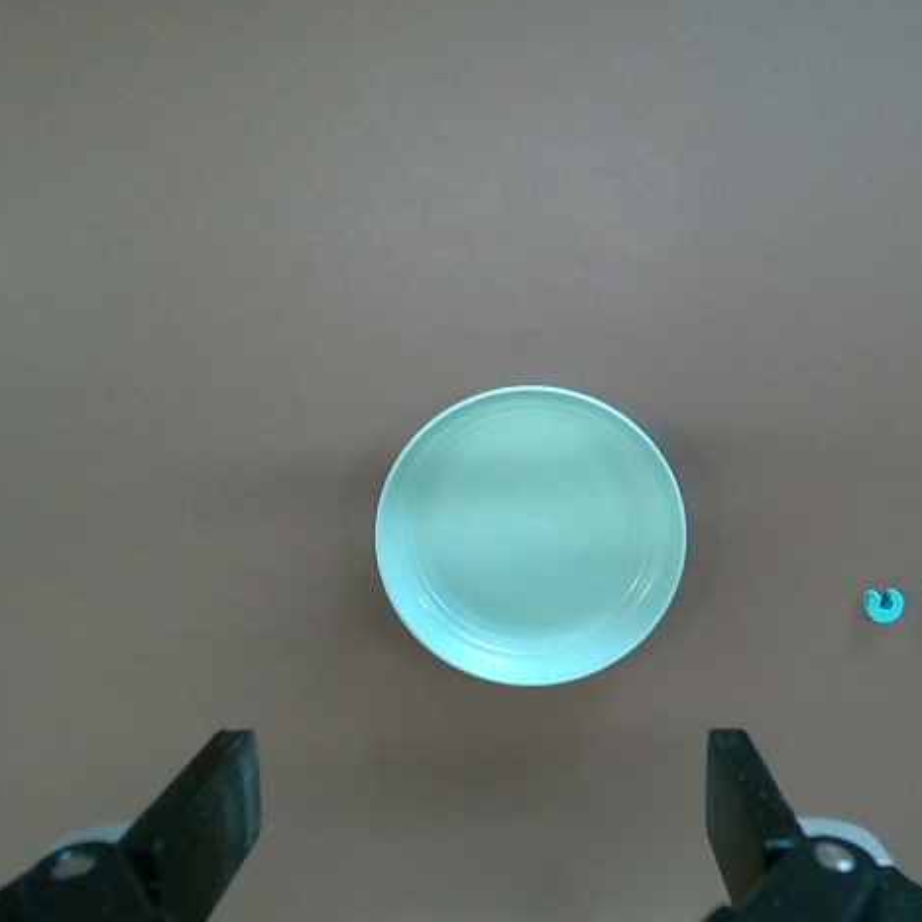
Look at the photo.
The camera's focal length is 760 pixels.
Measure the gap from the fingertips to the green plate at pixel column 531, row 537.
34.4 centimetres.
